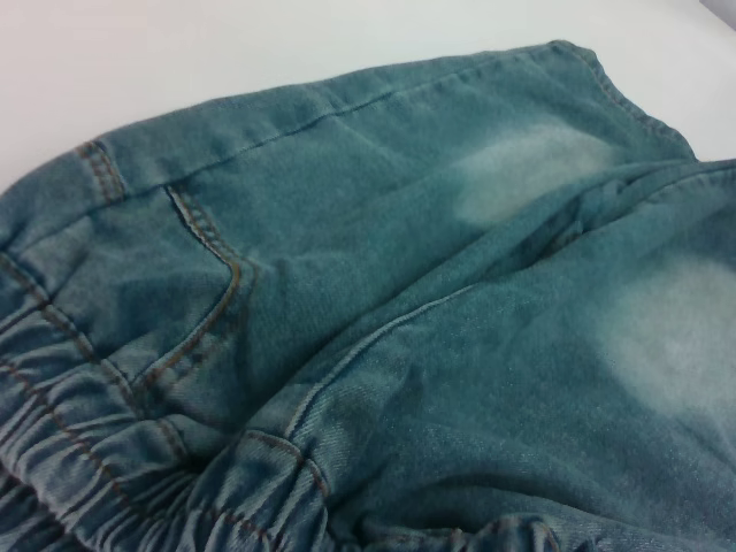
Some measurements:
(1) Where in the image do you see a stitched pocket, and how far from the camera (in centimeters)?
Solution: (208, 299), 25cm
(2) Locate the gathered waist with one point.
Solution: (81, 461)
